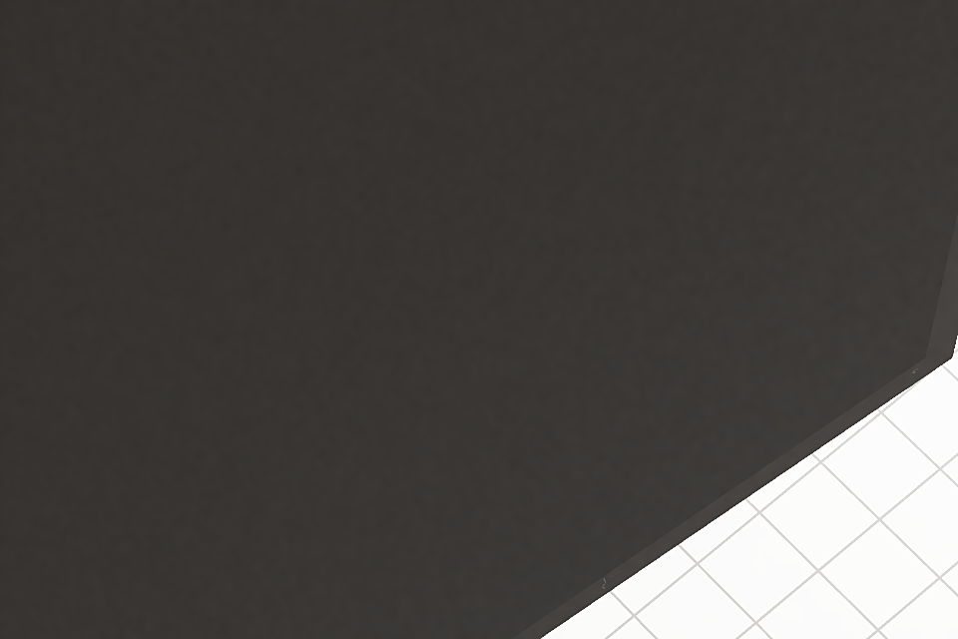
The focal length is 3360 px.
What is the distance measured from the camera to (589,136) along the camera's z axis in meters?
0.50

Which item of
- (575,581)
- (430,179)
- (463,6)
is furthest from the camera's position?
(575,581)

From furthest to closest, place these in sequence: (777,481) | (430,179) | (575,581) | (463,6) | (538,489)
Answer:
(777,481) > (575,581) > (538,489) > (430,179) > (463,6)

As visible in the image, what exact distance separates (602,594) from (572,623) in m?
0.13

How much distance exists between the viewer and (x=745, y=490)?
664 mm

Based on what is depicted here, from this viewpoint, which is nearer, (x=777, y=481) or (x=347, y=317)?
(x=347, y=317)

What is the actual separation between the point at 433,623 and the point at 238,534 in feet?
0.30

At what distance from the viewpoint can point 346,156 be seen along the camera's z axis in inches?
17.96

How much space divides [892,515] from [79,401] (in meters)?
0.38

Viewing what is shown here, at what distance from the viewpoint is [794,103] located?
21.11 inches

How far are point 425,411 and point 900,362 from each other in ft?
0.51

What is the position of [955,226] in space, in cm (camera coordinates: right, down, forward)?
(8.9, -1.7, 62.6)

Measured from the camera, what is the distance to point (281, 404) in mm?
502

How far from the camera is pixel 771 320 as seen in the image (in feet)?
1.98

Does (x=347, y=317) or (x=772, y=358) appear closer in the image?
(x=347, y=317)

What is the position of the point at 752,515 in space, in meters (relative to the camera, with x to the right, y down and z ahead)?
(0.065, 0.047, 0.803)

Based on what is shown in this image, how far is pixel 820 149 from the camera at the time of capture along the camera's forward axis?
0.56 meters

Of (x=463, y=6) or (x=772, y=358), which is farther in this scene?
(x=772, y=358)

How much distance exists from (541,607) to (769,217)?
0.11 meters

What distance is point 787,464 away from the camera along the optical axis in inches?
26.31

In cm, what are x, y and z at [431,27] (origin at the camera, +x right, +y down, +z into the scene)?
(-0.6, -3.9, 44.4)

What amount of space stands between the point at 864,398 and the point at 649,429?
7.7 centimetres

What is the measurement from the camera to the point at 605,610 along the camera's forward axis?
792mm
